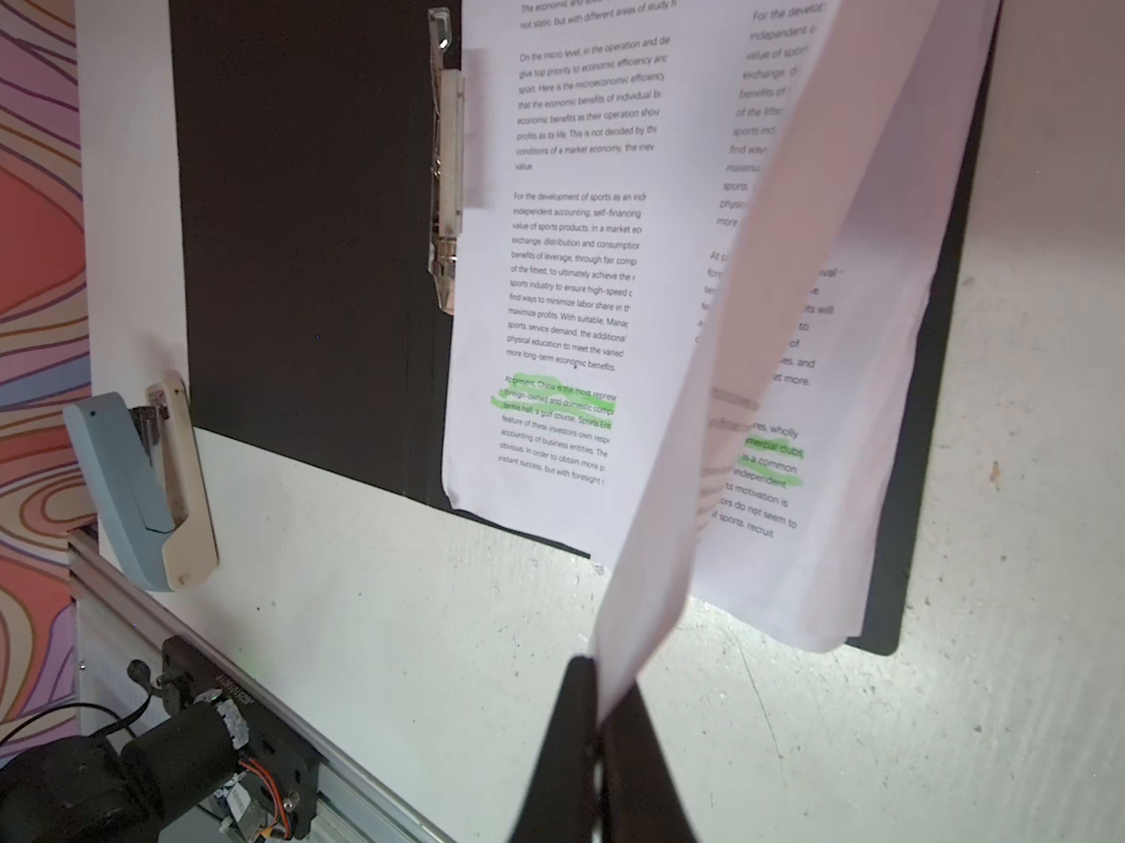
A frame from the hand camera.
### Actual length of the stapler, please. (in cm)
Probably 13.9 cm.

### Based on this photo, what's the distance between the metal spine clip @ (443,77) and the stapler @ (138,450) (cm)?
I'd say 35.5 cm.

